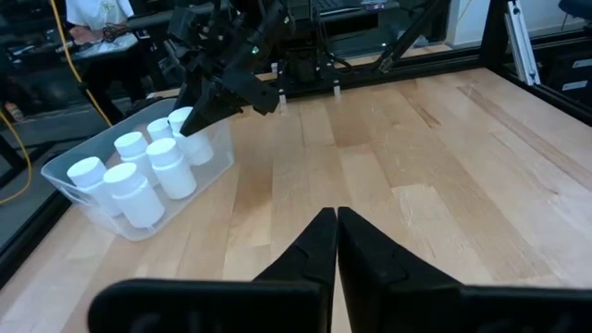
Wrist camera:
If I'm looking through this camera, how far away is the point at 193,314?
(A) 0.017 m
(B) 0.036 m
(C) 0.008 m
(D) 0.079 m
B
How far away does the basket at 139,227 sit from the point where this was shot?
(A) 0.335 m
(B) 0.184 m
A
Compute the norm of the vector from the point at 508,282 to the basket at 139,227.
(A) 0.361 m
(B) 0.069 m
(C) 0.208 m
(D) 0.120 m
A
Is the point at 265,84 nearer the camera than the point at 508,282, or is it the reverse?
(A) the point at 265,84
(B) the point at 508,282
B
From the camera, how far is the point at 427,129?
(A) 2.809 m
(B) 0.427 m
(C) 1.500 m
(D) 0.801 m
B
The point at 265,84 is how far from the point at 427,129?
(A) 0.243 m
(B) 0.119 m
(C) 0.170 m
(D) 0.083 m
A
How much distance separates the camera from the point at 540,166?
(A) 0.226 m
(B) 0.496 m
(C) 0.335 m
(D) 0.153 m
C
